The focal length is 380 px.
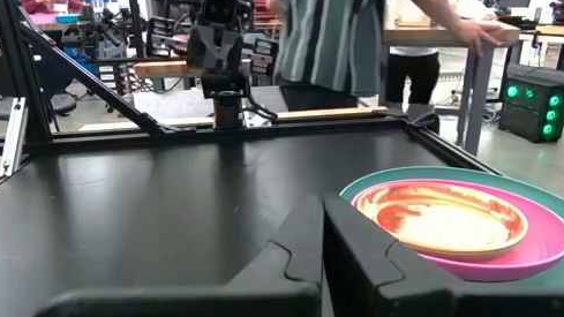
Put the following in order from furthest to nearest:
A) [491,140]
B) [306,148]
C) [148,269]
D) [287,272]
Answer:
[491,140], [306,148], [148,269], [287,272]

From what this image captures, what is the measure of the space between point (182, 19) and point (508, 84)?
355.1cm

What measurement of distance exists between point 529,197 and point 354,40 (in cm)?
71.5

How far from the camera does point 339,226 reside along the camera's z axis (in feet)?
0.276

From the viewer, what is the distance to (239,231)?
43.9cm

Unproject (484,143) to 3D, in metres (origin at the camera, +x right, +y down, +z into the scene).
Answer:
(1.670, -0.122, 3.024)

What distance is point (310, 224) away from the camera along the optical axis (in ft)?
0.274

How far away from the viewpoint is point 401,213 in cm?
39.8

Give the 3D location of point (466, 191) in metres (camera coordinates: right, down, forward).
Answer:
(0.208, 0.038, 0.415)

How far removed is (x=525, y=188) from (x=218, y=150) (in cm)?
48.0

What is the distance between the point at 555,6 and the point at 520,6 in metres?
0.312

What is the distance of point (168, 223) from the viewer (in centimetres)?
46.0

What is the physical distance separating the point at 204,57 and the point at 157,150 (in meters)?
0.239

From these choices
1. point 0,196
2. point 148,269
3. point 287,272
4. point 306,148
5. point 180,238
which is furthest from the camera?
point 306,148

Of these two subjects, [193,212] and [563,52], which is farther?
[563,52]

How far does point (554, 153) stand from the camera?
278.1 centimetres

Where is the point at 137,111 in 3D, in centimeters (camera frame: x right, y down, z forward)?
(-29.2, -9.5, 75.9)

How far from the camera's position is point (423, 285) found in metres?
0.058

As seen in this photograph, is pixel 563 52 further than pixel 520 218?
Yes

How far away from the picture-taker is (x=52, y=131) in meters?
0.761

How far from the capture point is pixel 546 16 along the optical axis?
3363 millimetres

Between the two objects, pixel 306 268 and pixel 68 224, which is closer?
pixel 306 268

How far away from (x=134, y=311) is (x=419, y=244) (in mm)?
306
